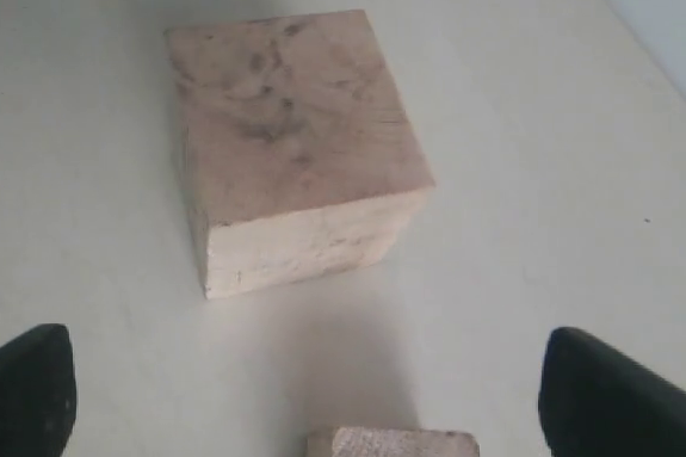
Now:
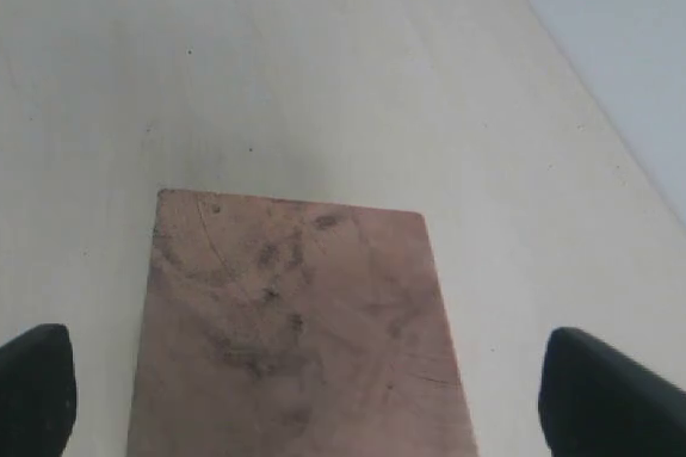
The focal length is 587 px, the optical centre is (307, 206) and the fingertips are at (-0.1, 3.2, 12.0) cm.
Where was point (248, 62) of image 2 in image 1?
out of view
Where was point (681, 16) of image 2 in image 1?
out of view
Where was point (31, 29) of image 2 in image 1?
out of view
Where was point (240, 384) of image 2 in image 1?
[260, 146]
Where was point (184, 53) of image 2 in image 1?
out of view
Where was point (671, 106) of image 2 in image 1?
out of view
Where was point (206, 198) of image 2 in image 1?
[199, 30]
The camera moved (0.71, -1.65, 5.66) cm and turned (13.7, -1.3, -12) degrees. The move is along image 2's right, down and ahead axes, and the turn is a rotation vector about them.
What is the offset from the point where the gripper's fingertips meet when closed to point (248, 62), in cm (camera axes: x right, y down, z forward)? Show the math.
Same point in image 1: out of view, so can't triangulate
Estimated depth ≈ 29.9 cm
Right of the camera = (x - centre x) · depth / focal length = (248 - 307) · 29.9 / 587 = -3.0 cm
Down from the camera = (y - centre y) · depth / focal length = (62 - 206) · 29.9 / 587 = -7.3 cm
Offset = (right, down, depth) - fingertips = (-3.0, -7.3, 29.9) - (-0.1, 3.2, 12.0) = (-2.9, -10.5, 17.9) cm
Is that point where the fingertips would close? no
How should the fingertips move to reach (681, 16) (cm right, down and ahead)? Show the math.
Same point in image 1: out of view, so can't triangulate
Estimated depth ≈ 27.6 cm
Right of the camera ≈ 17.4 cm
Down from the camera ≈ -8.8 cm
Offset = (right, down, depth) - fingertips = (17.4, -8.8, 27.6) - (-0.1, 3.2, 12.0) = (17.5, -12.0, 15.6) cm
Is that point where the fingertips would close? no
